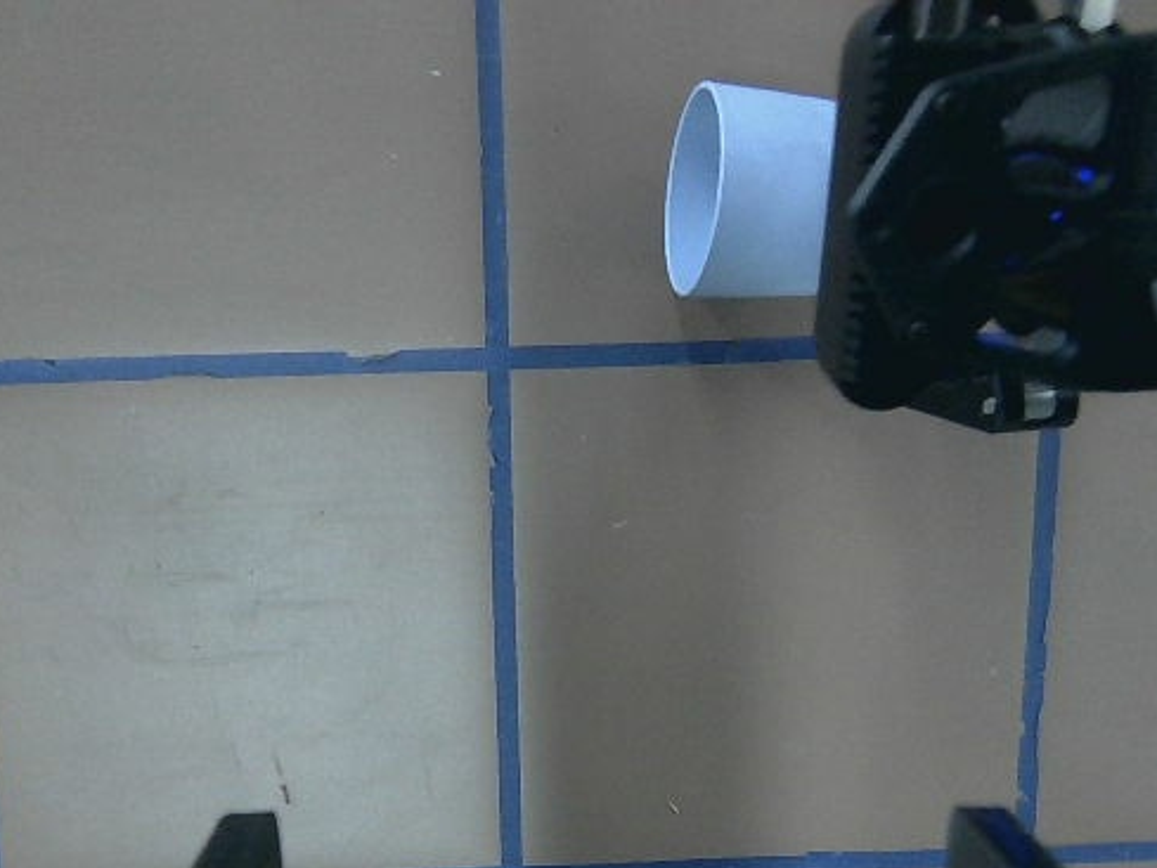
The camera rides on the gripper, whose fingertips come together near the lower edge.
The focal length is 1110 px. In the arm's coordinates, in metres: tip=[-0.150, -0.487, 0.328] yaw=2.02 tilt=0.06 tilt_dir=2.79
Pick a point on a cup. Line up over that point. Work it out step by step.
Cup: at (753, 218)
Going straight down, the gripper lands at: (545, 529)
Gap right in the image ~ 0.071 m
Gap up in the image ~ 0.118 m
Image right, in the arm's axes = (cos(yaw), sin(yaw)) = (cos(2.02), sin(2.02)) = (-0.434, 0.901)
Image up, in the arm's axes = (-sin(yaw), cos(yaw)) = (-0.901, -0.434)
Move = gap right * image right + gap up * image up = 0.071 * (-0.434, 0.901) + 0.118 * (-0.901, -0.434) = (-0.137, 0.013) m
Target = tip + move = (-0.150, -0.487) + (-0.137, 0.013) = (-0.287, -0.474) m
Distance to move = sqrt((-0.137)**2 + 0.013**2) = 0.138 m
Lined up to begin with (within 0.02 m)? 0.138 >= 0.02, so no
